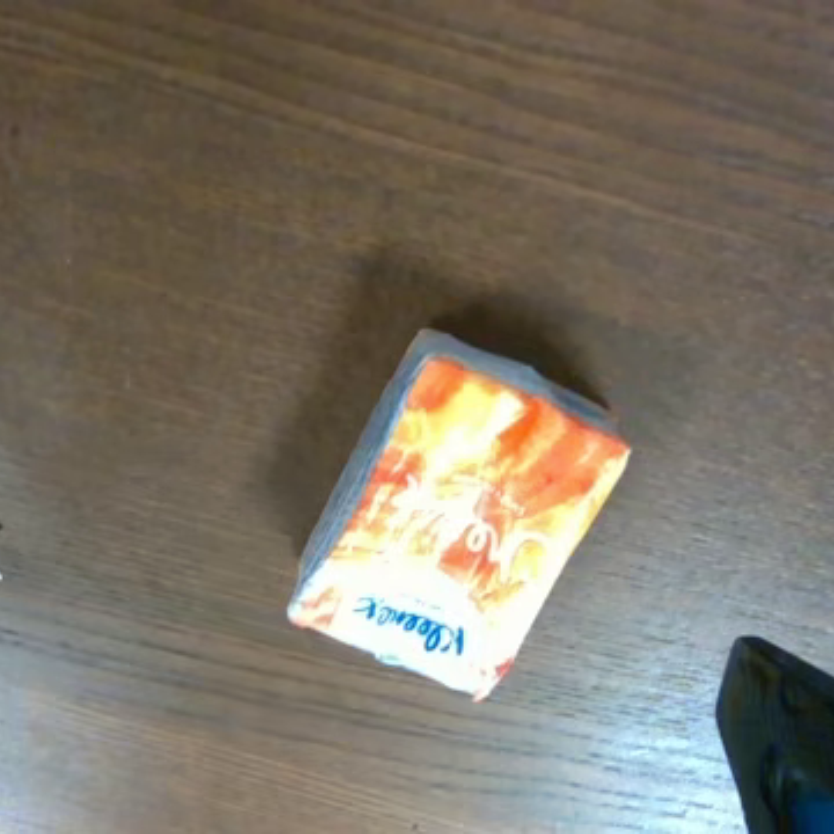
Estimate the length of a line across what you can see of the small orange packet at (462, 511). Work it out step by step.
True size ~ 7.8 cm
Opposite edges: (387, 662), (532, 372)
Apparent size = sqrt((532 - 387)**2 + (662 - 372)**2) = 324 px
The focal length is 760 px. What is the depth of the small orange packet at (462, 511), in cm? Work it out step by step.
Depth = focal length * true size / apparent size = 760 * 7.8 / 324 = 18.3 cm
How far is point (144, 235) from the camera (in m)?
0.184
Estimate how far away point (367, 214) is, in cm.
17.6
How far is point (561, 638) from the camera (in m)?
0.204
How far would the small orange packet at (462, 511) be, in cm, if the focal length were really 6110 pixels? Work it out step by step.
Depth = focal length * true size / apparent size = 6110 * 7.8 / 324 = 147.1 cm
